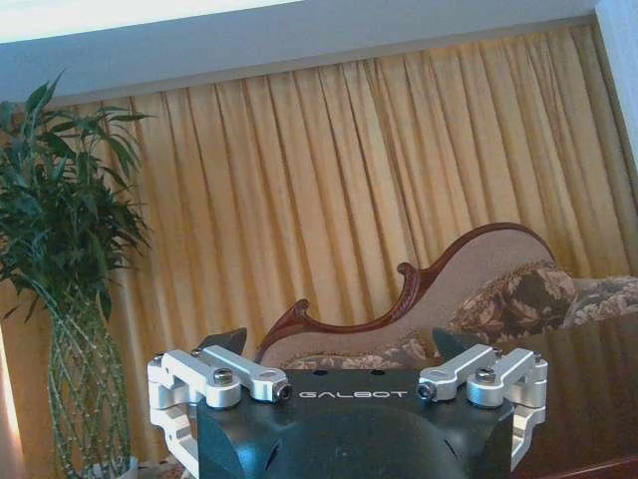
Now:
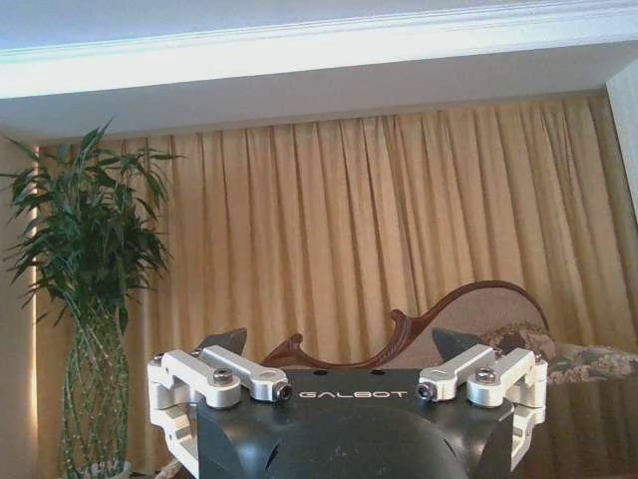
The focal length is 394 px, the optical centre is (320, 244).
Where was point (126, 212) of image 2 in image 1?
[93, 183]
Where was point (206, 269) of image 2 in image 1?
[189, 243]
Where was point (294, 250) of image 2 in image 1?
[283, 213]
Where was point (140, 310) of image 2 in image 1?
[121, 293]
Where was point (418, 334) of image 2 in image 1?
[429, 286]
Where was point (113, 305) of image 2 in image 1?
[93, 290]
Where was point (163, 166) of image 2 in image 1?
[128, 128]
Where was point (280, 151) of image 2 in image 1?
[256, 105]
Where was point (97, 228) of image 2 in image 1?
[62, 203]
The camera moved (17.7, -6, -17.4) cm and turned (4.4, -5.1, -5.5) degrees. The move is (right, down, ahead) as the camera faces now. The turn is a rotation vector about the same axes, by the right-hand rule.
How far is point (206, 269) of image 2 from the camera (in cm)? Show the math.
In image 1: (189, 243)
Lens distortion: small
With the camera's turn undone = (189, 243) rotated by (-4.4, 5.1, 5.5) degrees = (226, 262)
Disparity in x = 226 - 206 = 20 px
Pixels from centre = 226 - 320 = -94 px
Depth = (focal length · move right - pixels from centre · move ahead) / disparity = (394 · 17.7 - (-94) · (-17.4)) / 20 = (6973.8 - 1635.6) / 20 = 5338.2 / 20 = 266.9 cm
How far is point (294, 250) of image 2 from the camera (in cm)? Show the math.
In image 1: (283, 213)
Lens distortion: small
With the camera's turn undone = (283, 213) rotated by (-4.4, 5.1, 5.5) degrees = (320, 242)
Disparity in x = 320 - 294 = 26 px
Pixels from centre = 320 - 320 = 0 px
Depth = (focal length · move right - pixels from centre · move ahead) / disparity = (394 · 17.7 - 0 · (-17.4)) / 26 = (6973.8 - 0) / 26 = 6973.8 / 26 = 268.2 cm
